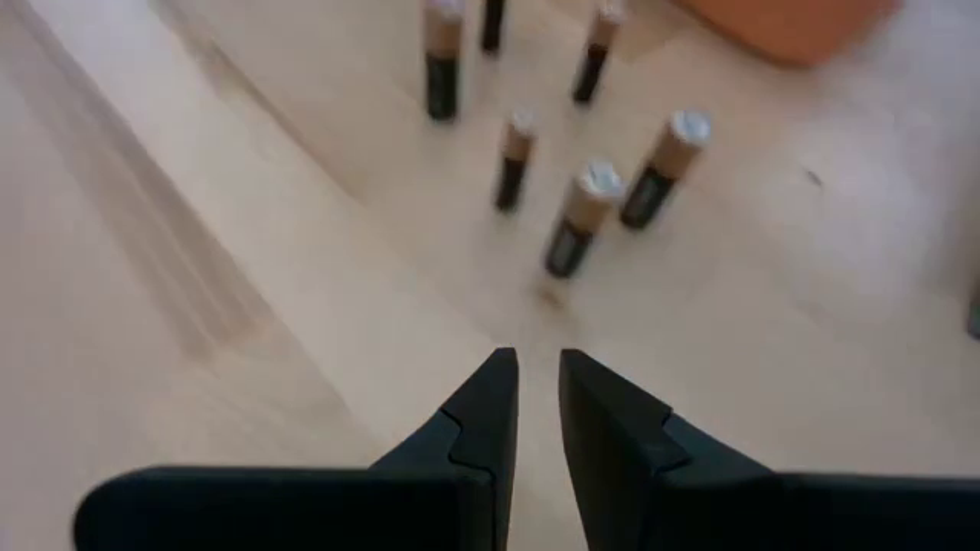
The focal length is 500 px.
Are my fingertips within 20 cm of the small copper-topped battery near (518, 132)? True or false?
true
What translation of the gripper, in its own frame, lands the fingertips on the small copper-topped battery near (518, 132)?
left: 0.3 cm, up: 4.4 cm, forward: 5.9 cm
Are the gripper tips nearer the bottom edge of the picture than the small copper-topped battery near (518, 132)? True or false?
true
